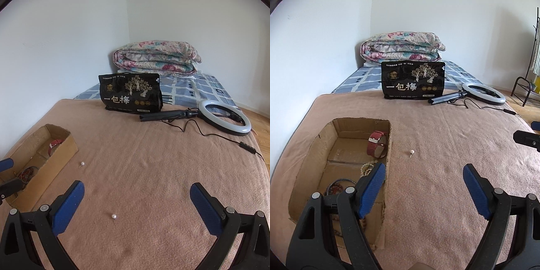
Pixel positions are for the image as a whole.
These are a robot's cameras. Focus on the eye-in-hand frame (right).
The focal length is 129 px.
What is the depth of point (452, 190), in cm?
23.0
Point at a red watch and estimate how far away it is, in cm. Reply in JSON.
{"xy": [376, 143], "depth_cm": 23.2}
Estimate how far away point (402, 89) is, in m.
0.461
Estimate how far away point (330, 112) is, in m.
0.392
